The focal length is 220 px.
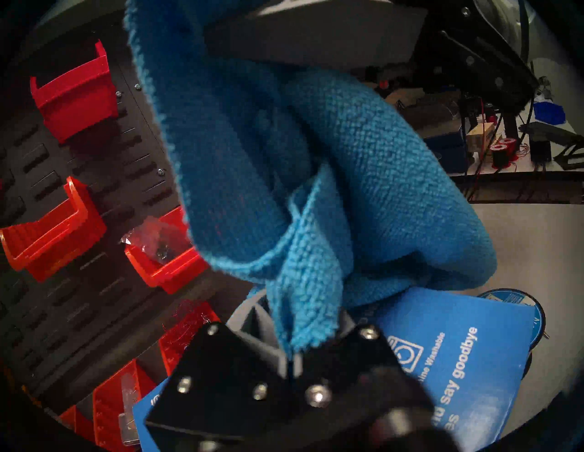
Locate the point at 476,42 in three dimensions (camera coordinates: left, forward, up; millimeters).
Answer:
(-75, 65, 75)

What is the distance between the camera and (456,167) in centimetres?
68.3

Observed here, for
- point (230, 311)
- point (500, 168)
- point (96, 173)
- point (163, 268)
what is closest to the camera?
point (163, 268)

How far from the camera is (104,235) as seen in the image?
0.315 m

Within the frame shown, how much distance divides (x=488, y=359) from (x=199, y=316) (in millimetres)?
391

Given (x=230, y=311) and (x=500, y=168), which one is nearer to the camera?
(x=230, y=311)

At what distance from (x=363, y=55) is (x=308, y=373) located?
0.110 m

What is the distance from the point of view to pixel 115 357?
1.040ft

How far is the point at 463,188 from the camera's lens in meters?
0.654

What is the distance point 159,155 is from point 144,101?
100 millimetres

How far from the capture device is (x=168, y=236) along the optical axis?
30.3 centimetres

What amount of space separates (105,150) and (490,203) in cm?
85.4

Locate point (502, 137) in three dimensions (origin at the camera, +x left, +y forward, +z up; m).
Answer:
(-0.757, 0.644, 0.321)

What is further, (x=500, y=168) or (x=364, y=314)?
(x=500, y=168)

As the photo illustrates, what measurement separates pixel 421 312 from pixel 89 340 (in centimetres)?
46.5

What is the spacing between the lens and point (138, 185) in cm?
34.2

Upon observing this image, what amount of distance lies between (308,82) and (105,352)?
0.477 metres

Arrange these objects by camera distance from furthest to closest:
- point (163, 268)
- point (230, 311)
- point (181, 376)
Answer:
point (230, 311), point (163, 268), point (181, 376)

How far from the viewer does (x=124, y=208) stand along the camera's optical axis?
331 millimetres

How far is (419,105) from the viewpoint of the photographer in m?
0.905

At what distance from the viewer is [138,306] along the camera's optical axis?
0.344 meters

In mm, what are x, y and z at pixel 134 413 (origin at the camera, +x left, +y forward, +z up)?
(109, 119, -130)
